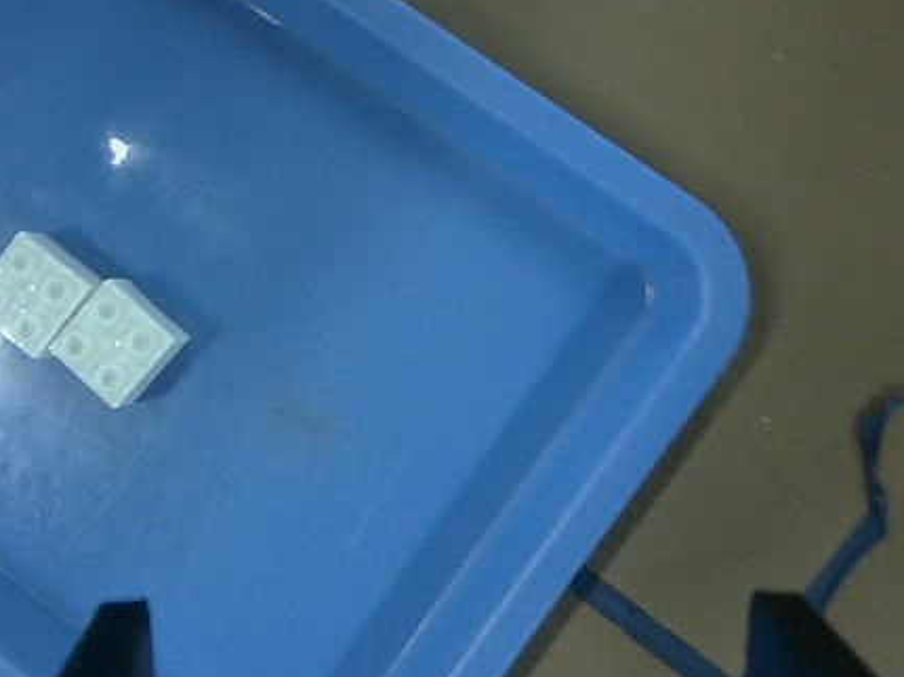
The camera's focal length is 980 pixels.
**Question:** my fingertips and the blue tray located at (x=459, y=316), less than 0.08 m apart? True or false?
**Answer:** False

